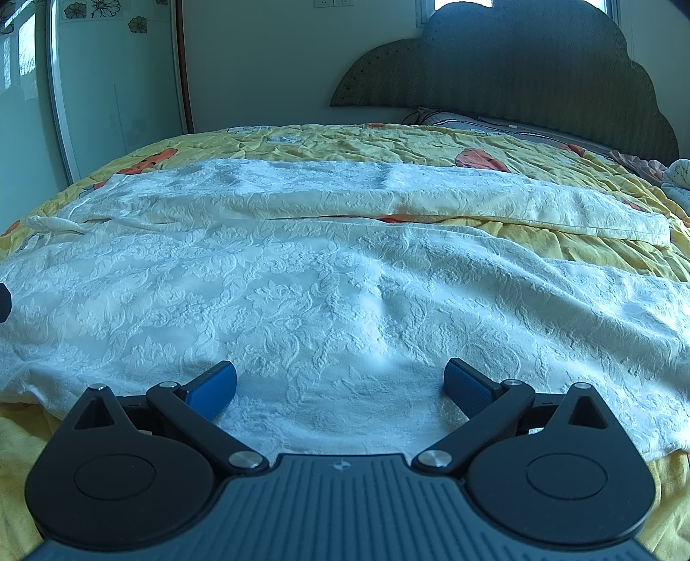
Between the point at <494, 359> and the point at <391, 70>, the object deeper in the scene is the point at <391, 70>.
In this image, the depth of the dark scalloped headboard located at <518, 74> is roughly 104 cm.
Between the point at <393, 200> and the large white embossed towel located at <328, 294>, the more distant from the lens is the point at <393, 200>.
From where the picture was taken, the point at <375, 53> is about 111 cm away.
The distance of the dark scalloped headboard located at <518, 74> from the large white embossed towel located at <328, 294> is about 151 cm.
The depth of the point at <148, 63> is 95 cm.
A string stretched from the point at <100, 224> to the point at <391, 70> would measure 134 cm.
